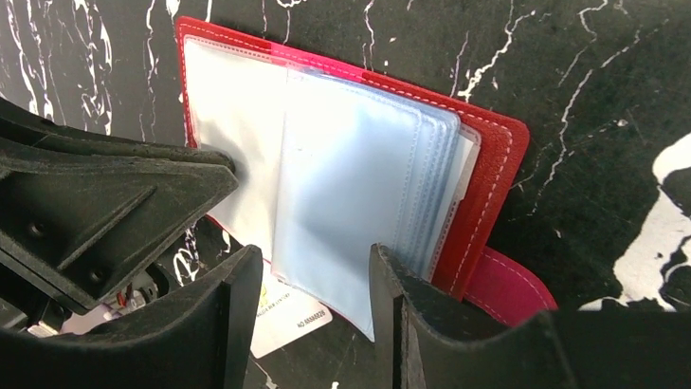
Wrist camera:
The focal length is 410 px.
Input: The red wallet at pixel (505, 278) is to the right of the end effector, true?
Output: Yep.
